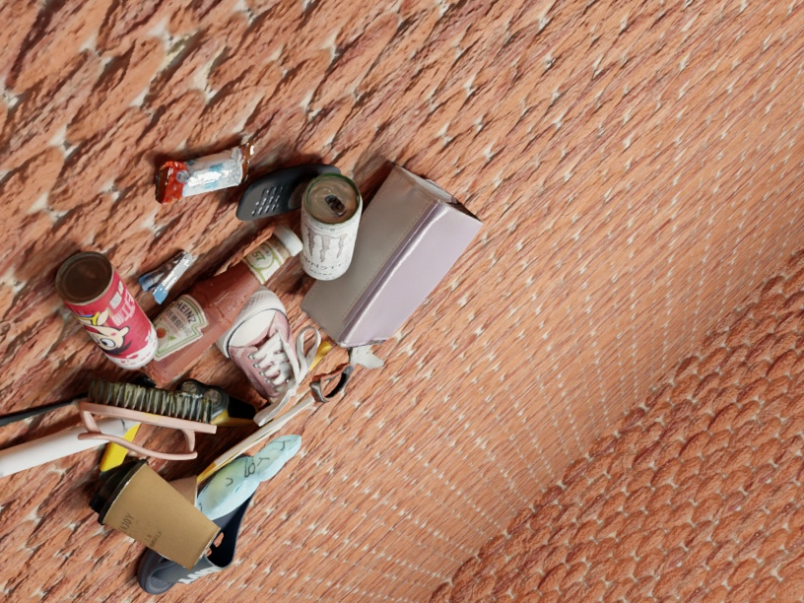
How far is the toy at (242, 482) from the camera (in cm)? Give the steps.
Edge pixels: (205, 516), (298, 435)
Physical size parallel to the image plane ≈ 16.1 cm
Apparent size = sqrt((298 - 205)^2 + (516 - 435)^2) = 123 px
Focal length ≈ 900 px
Depth = focal length * physical size / apparent size = 900 * 16.1 / 123 = 117.8 cm
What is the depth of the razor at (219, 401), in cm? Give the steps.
Edge pixels: (178, 384), (252, 424)
Physical size parallel to the image plane ≈ 10.1 cm
Apparent size = sqrt((252 - 178)^2 + (424 - 384)^2) = 84 px
Depth = focal length * physical size / apparent size = 900 * 10.1 / 84 = 108.2 cm
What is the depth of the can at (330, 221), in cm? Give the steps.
Edge pixels: (330, 173), (330, 281)
Physical size parallel to the image plane ≈ 10.9 cm
Apparent size = 281 - 173 = 108 px
Depth = focal length * physical size / apparent size = 900 * 10.9 / 108 = 90.8 cm
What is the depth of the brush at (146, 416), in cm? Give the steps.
Edge pixels: (77, 408), (216, 431)
Physical size parallel to the image plane ≈ 14.4 cm
Apparent size = sqrt((216 - 77)^2 + (431 - 408)^2) = 141 px
Depth = focal length * physical size / apparent size = 900 * 14.4 / 141 = 91.9 cm
